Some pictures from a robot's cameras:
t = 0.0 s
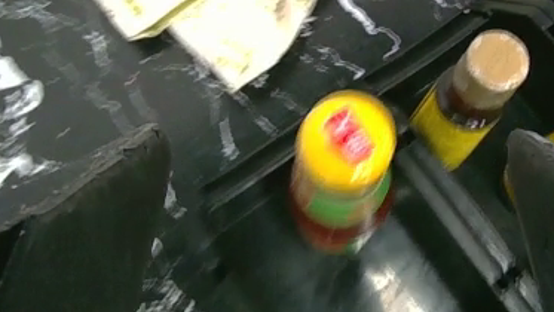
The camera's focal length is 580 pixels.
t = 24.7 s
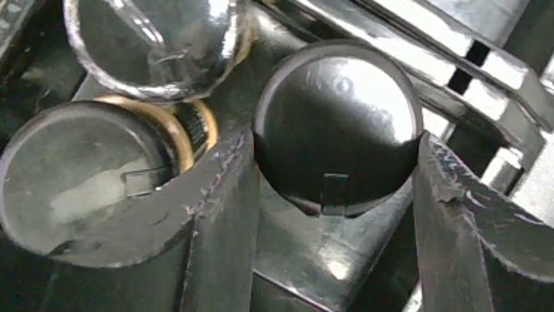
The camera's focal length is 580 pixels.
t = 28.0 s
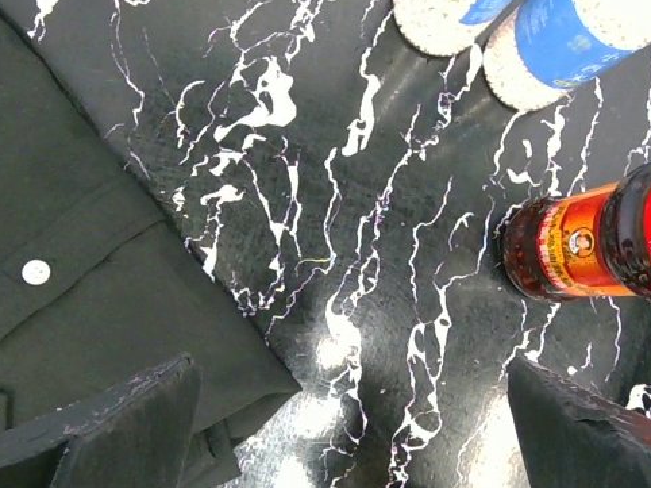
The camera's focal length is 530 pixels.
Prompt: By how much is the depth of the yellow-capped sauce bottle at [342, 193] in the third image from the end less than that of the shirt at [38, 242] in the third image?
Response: 36 millimeters.

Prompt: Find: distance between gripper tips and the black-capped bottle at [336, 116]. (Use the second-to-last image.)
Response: 18 millimeters.

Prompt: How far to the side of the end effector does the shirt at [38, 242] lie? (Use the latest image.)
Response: Left: 151 millimeters.

